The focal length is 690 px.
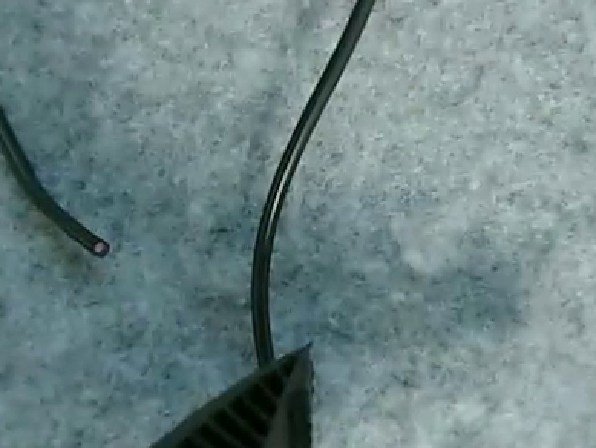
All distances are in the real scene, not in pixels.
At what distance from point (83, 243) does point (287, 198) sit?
0.210 ft

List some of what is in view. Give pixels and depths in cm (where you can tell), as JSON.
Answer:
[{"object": "black cable", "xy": [302, 134]}, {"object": "grey worktop", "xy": [592, 137], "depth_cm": 19.1}]

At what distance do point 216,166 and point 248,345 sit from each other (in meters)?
0.058

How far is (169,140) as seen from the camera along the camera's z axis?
0.228 metres

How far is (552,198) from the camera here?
0.193m

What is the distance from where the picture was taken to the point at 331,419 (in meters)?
0.198

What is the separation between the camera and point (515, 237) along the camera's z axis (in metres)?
0.194

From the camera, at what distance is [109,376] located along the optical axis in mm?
212

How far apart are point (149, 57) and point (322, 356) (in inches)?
4.56

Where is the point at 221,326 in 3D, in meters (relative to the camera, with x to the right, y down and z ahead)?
(-0.023, 0.030, 0.204)

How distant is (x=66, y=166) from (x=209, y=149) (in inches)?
2.06

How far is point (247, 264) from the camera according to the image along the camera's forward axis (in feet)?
0.678

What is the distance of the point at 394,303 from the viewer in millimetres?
200

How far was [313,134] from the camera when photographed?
0.216 metres

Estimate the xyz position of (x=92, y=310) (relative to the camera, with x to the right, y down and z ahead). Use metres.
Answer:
(-0.064, 0.027, 0.220)
